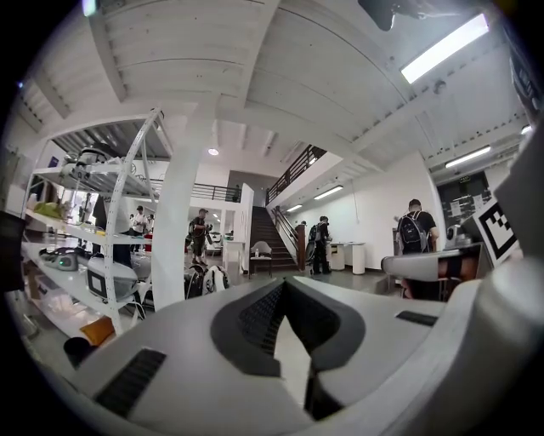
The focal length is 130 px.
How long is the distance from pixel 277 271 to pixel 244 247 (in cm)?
96.0

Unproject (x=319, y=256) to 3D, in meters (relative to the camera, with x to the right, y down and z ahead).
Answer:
(0.941, 0.955, 2.819)

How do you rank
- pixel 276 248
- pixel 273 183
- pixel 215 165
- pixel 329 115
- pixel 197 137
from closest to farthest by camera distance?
pixel 197 137, pixel 329 115, pixel 276 248, pixel 215 165, pixel 273 183

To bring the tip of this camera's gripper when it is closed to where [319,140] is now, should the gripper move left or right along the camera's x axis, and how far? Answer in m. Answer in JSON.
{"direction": "right", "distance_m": 0.586}

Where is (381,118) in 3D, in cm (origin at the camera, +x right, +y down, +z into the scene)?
(147.3, -138.7, 127.6)

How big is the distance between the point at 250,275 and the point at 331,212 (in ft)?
9.821

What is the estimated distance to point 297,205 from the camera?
5139 millimetres

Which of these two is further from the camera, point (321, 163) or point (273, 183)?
point (273, 183)

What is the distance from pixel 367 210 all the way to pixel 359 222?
0.360 meters

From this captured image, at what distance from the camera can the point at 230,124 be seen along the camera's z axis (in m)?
4.394

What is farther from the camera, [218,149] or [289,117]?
[218,149]

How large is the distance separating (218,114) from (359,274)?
3.753m

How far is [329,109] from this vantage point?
134.1 cm

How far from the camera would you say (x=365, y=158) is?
2000mm

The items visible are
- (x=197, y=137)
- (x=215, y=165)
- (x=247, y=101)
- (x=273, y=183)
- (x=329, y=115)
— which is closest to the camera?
(x=197, y=137)

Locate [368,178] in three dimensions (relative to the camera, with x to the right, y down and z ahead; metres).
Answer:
(2.247, -0.926, 2.765)

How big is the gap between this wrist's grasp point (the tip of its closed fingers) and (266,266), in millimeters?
3096

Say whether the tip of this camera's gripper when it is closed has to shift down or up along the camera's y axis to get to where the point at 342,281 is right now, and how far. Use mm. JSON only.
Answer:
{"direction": "down", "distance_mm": 1169}

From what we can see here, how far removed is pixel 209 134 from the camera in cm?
119.9

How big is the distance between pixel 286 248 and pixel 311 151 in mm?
3001

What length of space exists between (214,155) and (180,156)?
5997 mm

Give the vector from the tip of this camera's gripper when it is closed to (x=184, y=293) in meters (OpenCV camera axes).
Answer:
(-0.899, 0.690, 0.845)

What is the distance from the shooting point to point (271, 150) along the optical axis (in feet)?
20.233

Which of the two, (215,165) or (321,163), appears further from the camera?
(215,165)

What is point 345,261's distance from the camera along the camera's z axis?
10.366ft

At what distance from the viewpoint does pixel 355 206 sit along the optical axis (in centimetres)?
310.1

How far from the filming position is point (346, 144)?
186.7cm
